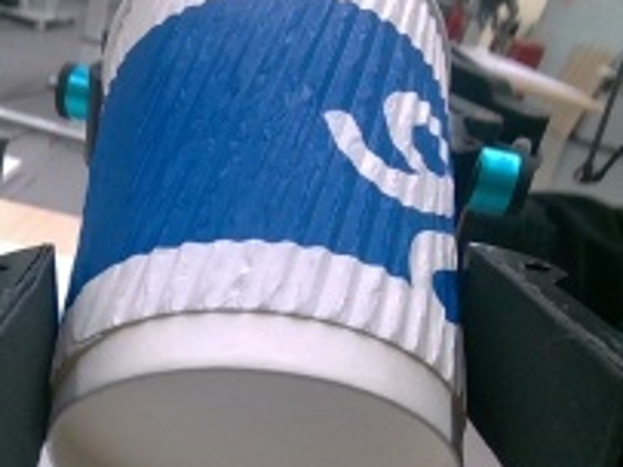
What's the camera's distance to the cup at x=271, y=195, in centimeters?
8.6 centimeters
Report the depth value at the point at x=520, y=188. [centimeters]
16.3 centimeters
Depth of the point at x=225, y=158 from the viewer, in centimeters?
8.9 centimeters
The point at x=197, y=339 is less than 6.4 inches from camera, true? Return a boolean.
true
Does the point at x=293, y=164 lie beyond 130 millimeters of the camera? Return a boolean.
false
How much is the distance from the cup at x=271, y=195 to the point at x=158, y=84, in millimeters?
29 millimeters
